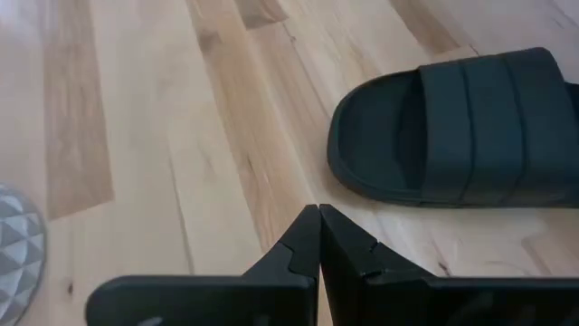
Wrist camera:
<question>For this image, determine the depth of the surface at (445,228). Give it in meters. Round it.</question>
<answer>roughly 0.19m</answer>
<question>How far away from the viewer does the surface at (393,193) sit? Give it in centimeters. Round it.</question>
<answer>roughly 17cm</answer>
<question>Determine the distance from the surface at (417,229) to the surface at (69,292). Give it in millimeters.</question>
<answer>roughly 223mm</answer>
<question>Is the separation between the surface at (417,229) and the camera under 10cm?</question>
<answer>no</answer>
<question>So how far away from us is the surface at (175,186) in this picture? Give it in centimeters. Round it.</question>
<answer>roughly 21cm</answer>
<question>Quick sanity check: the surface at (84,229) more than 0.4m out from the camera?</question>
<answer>no</answer>
